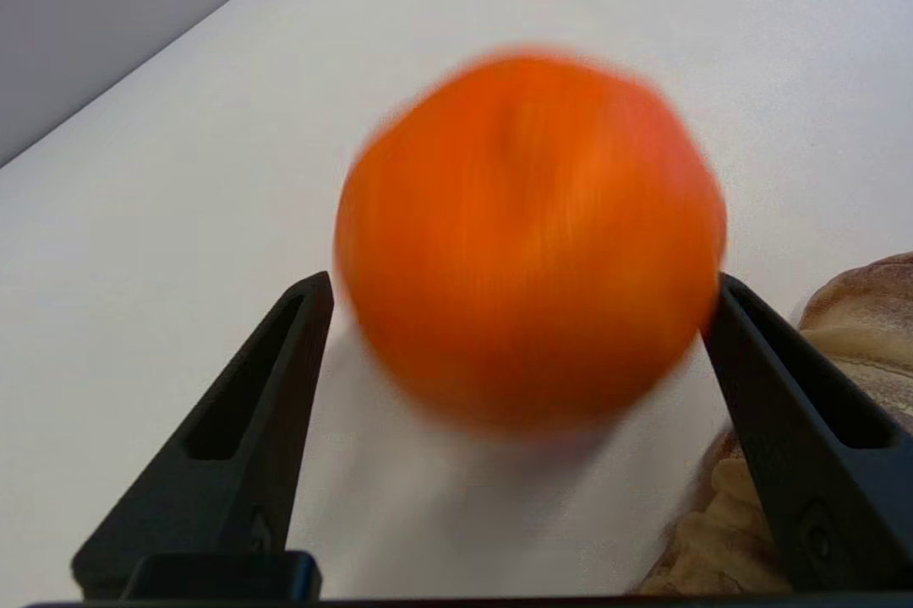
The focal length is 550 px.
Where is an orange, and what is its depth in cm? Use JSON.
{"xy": [527, 246], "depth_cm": 7.7}
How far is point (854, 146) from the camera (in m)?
0.169
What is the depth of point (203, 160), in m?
0.171
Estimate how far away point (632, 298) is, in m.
0.081
